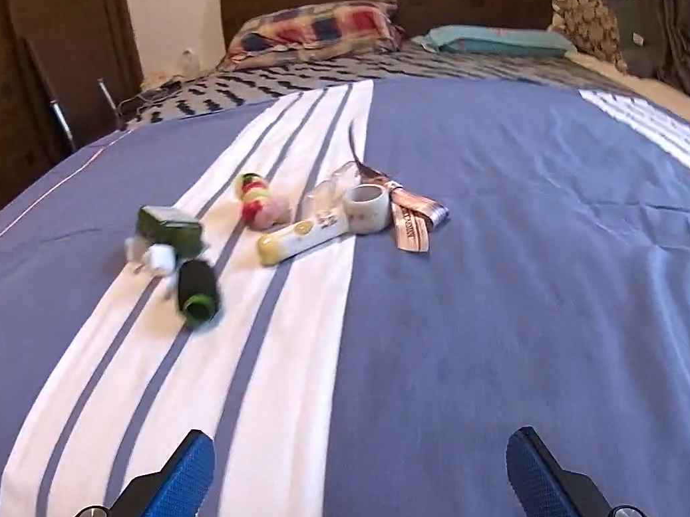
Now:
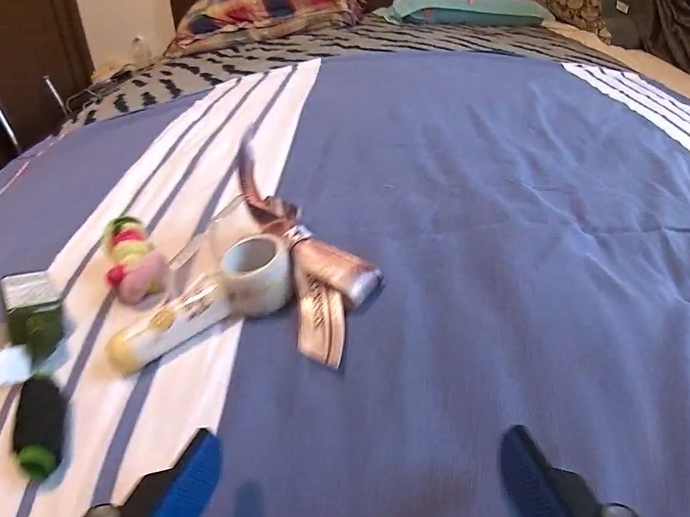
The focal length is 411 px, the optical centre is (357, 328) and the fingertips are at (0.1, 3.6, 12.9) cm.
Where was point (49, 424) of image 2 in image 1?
[211, 286]
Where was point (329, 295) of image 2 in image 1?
[416, 218]
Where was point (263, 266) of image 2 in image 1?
[374, 198]
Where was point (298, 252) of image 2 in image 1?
[394, 194]
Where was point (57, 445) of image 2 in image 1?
[215, 301]
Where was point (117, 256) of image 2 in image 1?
[247, 198]
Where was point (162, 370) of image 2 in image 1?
[296, 263]
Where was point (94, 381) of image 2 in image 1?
[238, 270]
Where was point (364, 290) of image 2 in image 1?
[439, 217]
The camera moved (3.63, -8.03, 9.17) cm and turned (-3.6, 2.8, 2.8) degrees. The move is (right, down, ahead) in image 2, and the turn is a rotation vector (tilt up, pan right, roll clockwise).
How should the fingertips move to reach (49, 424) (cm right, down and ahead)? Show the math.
In image 1: (211, 286)
Lens distortion: too large to triangulate
Depth by eye ≈ 14.3 cm
Right of the camera ≈ -13.9 cm
Down from the camera ≈ 4.4 cm
From the fingertips = (right, down, depth) - fingertips = (-13.9, 4.4, 14.3) - (0.1, 3.6, 12.9) = (-14.0, 0.8, 1.4) cm
If I closed now, would that point be between the fingertips? no
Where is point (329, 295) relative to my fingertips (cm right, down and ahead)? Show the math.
In image 1: (416, 218)
Lens distortion: small
Without the rotation = (416, 218) rotated by (3.6, -2.8, -2.8) degrees = (390, 188)
Disparity in y = 188 - 295 = -107 px
Pixels from centre = 188 - 328 = -140 px
Depth = (focal length × move down - pixels from centre × move ahead) / disparity = (411 × (-8.03) - (-140) × 9.17) / (-107) = (-3300.33 - (-1283.8)) / (-107) = -2016.53 / (-107) = 18.8 cm
Right of the camera = (x - centre x) × depth / focal length = (329 - 357) × 18.8 / 411 = -1.3 cm
Down from the camera = (y - centre y) × depth / focal length = (295 - 328) × 18.8 / 411 = -1.5 cm
From the fingertips = (right, down, depth) - fingertips = (-1.3, -1.5, 18.8) - (0.1, 3.6, 12.9) = (-1.4, -5.1, 5.9) cm
If I closed now, would that point be between the fingertips? no
